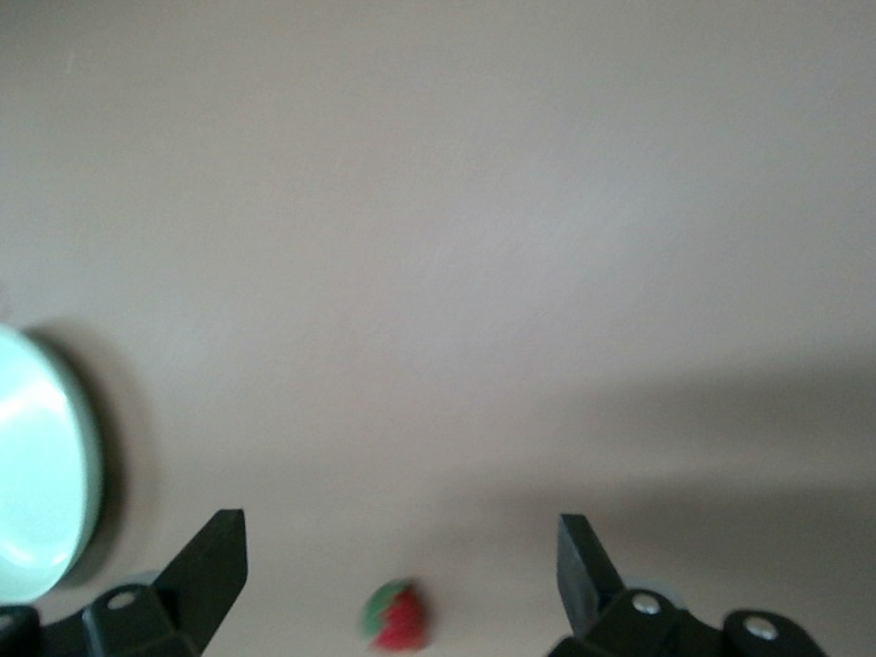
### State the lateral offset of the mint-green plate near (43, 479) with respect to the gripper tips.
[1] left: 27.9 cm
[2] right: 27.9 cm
[1] left: 27.9 cm

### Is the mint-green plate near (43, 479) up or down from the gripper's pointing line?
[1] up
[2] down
[2] down

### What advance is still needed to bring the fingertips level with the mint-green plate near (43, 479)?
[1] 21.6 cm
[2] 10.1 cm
[1] 21.6 cm

